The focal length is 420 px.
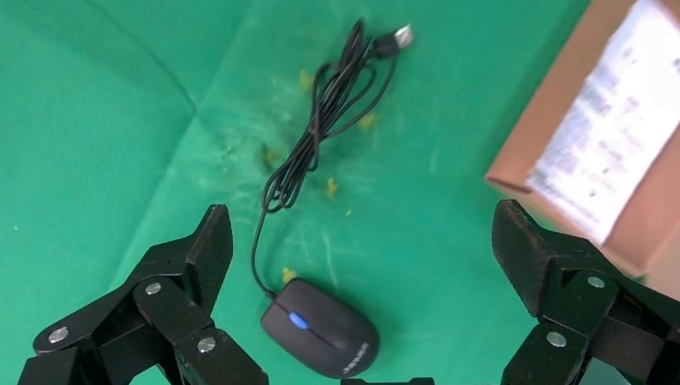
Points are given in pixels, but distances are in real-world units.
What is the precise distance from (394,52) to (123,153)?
220mm

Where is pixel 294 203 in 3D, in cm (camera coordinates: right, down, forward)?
(-3.7, 0.9, 33.9)

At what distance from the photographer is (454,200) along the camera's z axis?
0.396m

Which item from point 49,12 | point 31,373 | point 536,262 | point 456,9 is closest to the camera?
point 31,373

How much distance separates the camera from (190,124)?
0.299 meters

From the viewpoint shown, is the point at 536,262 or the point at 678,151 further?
the point at 678,151

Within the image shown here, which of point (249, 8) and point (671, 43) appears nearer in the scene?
point (249, 8)

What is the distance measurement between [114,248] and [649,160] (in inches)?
20.18

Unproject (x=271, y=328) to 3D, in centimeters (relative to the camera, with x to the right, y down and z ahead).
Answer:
(-5.7, 11.2, 34.3)

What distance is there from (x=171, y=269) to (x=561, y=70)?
0.393 metres

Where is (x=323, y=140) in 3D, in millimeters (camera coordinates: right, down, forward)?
(-14, -42, 338)

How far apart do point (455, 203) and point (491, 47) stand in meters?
0.147

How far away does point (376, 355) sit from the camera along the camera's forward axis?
0.386m

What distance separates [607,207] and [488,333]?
0.181 meters

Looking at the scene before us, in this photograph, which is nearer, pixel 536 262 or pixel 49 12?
pixel 536 262

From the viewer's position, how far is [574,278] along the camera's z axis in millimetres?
101

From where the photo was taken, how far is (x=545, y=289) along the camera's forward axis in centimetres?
11.6

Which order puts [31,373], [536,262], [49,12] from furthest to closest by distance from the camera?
[49,12]
[536,262]
[31,373]

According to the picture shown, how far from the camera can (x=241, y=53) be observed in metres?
0.303

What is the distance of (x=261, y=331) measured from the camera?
348 mm

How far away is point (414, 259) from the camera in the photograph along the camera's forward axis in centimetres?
39.1

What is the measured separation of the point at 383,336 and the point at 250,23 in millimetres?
295

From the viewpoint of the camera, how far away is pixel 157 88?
287 millimetres
